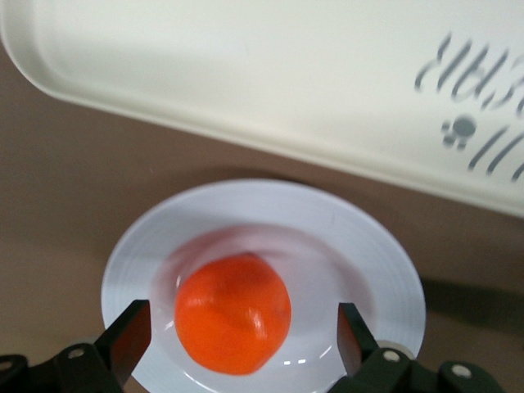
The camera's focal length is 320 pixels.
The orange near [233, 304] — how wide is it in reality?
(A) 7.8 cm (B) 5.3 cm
(A) 7.8 cm
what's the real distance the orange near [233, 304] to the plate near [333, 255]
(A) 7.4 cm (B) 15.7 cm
(A) 7.4 cm
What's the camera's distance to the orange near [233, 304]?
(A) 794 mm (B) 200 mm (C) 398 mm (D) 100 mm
(B) 200 mm
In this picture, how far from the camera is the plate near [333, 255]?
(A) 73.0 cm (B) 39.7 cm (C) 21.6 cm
(C) 21.6 cm
